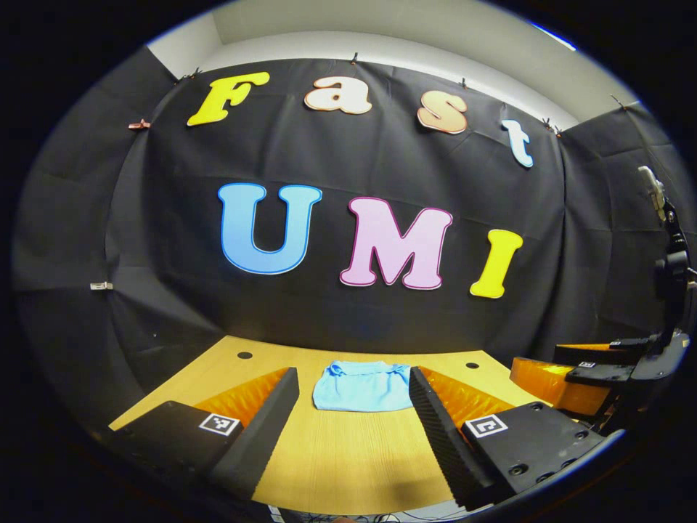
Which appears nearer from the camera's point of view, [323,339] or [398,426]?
[398,426]

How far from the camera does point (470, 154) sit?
0.69m

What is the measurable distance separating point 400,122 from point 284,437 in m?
1.06

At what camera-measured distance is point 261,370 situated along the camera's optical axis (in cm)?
61.4

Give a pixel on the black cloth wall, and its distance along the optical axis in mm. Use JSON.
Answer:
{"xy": [343, 166], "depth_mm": 675}

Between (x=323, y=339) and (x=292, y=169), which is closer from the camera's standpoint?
(x=292, y=169)

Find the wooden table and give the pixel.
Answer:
[343,457]

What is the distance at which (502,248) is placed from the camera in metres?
0.74

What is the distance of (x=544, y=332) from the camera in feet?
2.39

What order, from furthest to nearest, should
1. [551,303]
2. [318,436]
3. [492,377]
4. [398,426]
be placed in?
[551,303]
[492,377]
[398,426]
[318,436]

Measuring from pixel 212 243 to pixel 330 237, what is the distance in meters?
0.39

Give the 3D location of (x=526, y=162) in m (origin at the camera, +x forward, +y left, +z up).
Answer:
(0.687, -0.736, 0.485)

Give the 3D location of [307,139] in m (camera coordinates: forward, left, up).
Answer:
(0.653, 0.137, 0.445)

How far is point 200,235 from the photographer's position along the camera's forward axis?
66.0 centimetres

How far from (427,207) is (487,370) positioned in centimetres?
70.8

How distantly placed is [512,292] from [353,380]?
0.73 meters

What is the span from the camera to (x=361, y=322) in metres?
0.79

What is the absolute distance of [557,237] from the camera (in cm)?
73.2

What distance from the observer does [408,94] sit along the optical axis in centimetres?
64.6
